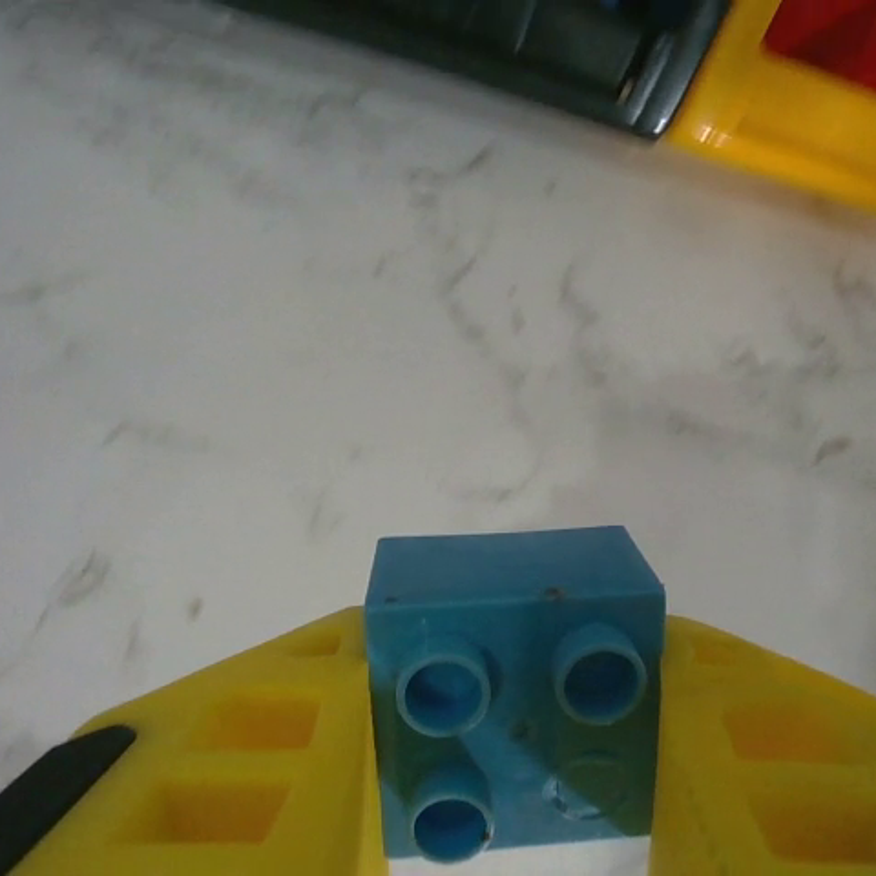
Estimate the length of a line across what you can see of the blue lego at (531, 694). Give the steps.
Physical span ≈ 3.0 cm
Endpoints: (372, 702), (659, 688)
Span in pixels = √((659 - 372)² + (702 - 688)²) = 287 px
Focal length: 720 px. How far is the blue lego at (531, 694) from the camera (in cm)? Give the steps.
Distance from the camera = focal length · physical span / span in pixels = 720 · 3.0 / 287 = 7.5 cm
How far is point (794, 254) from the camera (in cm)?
24.1
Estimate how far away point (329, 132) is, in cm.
19.8
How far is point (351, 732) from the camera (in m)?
0.067
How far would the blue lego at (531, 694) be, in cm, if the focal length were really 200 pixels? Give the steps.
Distance from the camera = focal length · physical span / span in pixels = 200 · 3.0 / 287 = 2.1 cm
